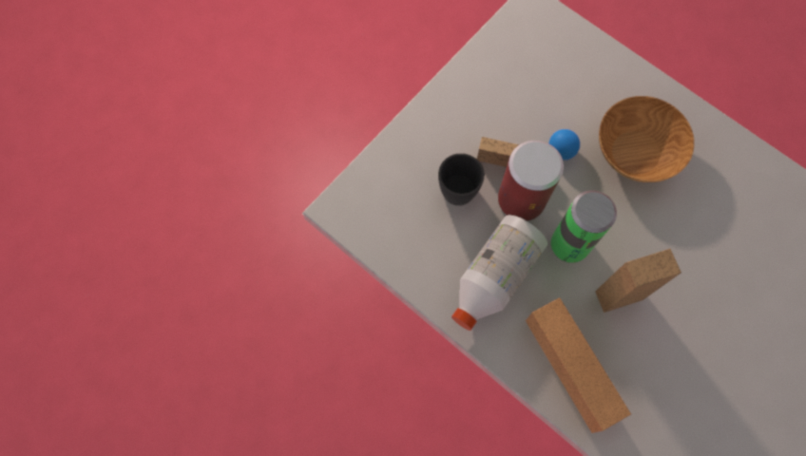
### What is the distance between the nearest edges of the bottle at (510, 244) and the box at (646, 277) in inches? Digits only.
3.3

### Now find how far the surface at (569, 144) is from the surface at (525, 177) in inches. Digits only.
5.5

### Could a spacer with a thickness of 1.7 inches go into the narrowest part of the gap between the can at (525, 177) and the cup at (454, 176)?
No

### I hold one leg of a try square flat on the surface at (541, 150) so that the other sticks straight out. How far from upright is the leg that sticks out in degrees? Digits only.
0

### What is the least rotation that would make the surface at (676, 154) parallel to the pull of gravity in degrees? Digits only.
35

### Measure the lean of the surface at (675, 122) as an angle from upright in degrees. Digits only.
26

